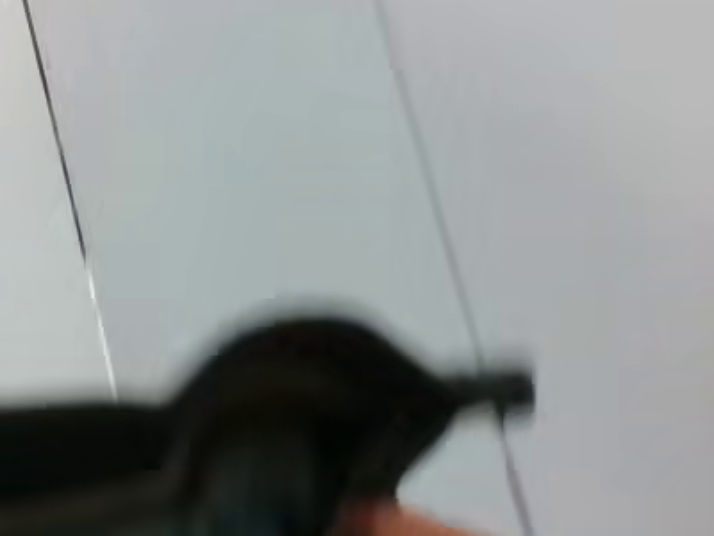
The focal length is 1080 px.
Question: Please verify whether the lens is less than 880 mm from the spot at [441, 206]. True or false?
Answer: true

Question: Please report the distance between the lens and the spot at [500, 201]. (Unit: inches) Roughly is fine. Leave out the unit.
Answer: 26

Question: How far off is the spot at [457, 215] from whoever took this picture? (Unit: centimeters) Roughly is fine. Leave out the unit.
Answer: 67

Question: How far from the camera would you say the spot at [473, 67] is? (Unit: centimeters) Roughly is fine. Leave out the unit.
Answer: 66

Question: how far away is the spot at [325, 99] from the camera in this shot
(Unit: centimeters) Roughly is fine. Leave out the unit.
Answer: 74

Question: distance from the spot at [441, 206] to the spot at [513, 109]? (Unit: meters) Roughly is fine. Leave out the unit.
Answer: 0.08

